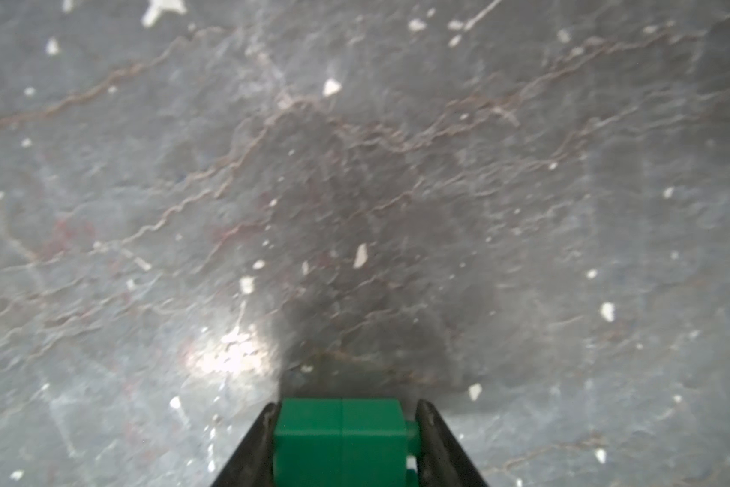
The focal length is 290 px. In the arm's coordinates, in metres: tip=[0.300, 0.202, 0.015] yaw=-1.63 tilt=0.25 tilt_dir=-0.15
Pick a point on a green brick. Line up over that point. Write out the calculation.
Green brick: at (341, 443)
Where the gripper would land: (354, 415)
Error right in the picture ~ -0.003 m
Error up in the picture ~ 0.005 m (as if seen from straight overhead; perspective puts the point's pixel below the landing spot)
Picture right, in the arm's axes = (cos(yaw), sin(yaw)) = (cos(-1.63), sin(-1.63)) = (-0.059, -0.998)
Picture up, in the arm's axes = (-sin(yaw), cos(yaw)) = (0.998, -0.059)
Move = error right * picture right + error up * picture up = -0.003 * (-0.059, -0.998) + 0.005 * (0.998, -0.059) = (0.005, 0.003) m
New position = tip + move = (0.300, 0.202) + (0.005, 0.003) = (0.305, 0.205) m
Length of the move = sqrt(0.005**2 + 0.003**2) = 0.006 m
Lined up already (within 0.02 m)? 0.006 < 0.02, so yes
